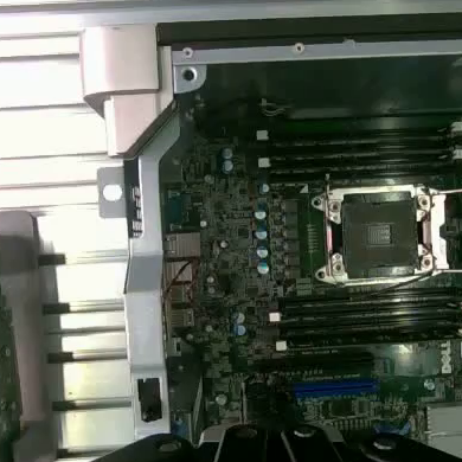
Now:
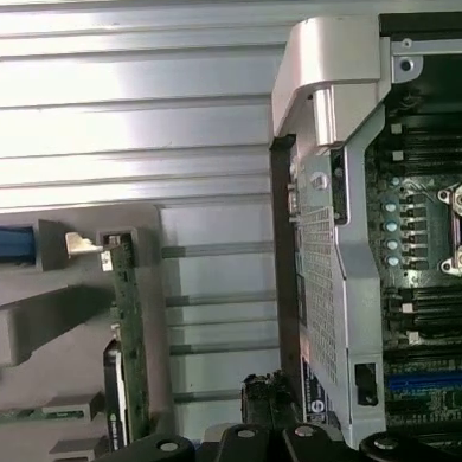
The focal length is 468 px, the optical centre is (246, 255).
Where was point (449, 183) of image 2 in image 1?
[323, 189]
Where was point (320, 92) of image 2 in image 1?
[106, 103]
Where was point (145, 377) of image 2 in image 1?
[10, 385]
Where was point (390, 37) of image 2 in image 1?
[171, 46]
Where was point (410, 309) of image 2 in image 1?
[278, 318]
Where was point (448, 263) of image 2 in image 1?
[322, 271]
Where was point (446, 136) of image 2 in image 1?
[319, 142]
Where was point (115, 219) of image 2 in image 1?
out of view
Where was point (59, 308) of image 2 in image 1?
out of view
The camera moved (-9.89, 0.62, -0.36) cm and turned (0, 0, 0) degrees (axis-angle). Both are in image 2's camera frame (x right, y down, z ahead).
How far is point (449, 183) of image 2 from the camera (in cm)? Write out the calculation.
In image 1: (323, 189)
Lens distortion: small
With the camera's turn undone = (323, 189) rotated by (0, 0, 0) degrees = (323, 189)
Disparity in x = 323 - 449 = -126 px
Pixels from centre = 323 - 246 = 77 px
Depth = (focal length * move right - pixels from centre * move ahead) / disparity = (468 * (-9.89) - 77 * (-0.36)) / (-126) = (-4628.52 - (-27.72)) / (-126) = -4600.8 / (-126) = 36.5 cm
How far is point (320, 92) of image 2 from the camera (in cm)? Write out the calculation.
In image 1: (106, 103)
Lens distortion: small
With the camera's turn undone = (106, 103) rotated by (0, 0, 0) degrees = (106, 103)
Disparity in x = 106 - 320 = -214 px
Pixels from centre = 106 - 246 = -140 px
Depth = (focal length * move right - pixels from centre * move ahead) / disparity = (468 * (-9.89) - (-140) * (-0.36)) / (-214) = (-4628.52 - 50.4) / (-214) = -4678.92 / (-214) = 21.9 cm
